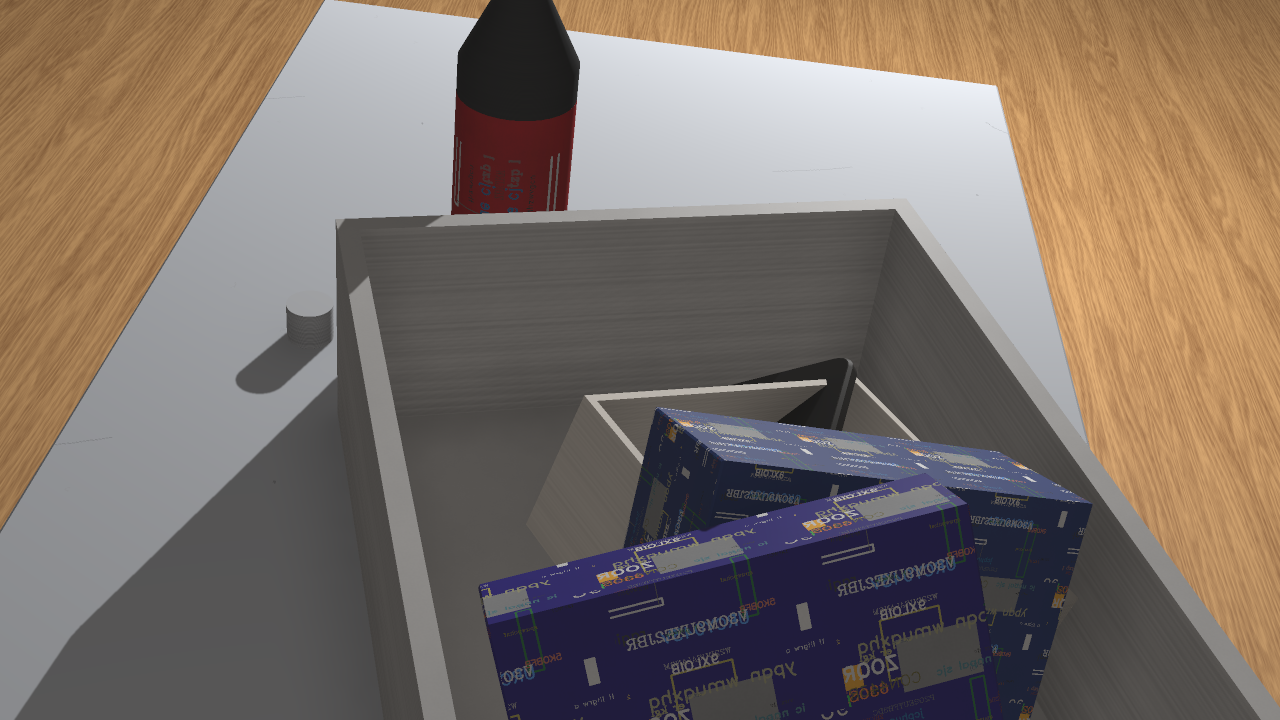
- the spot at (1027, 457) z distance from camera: 703 mm
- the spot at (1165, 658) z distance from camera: 608 mm
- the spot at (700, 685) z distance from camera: 504 mm
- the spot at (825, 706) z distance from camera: 513 mm
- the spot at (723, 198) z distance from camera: 1057 mm
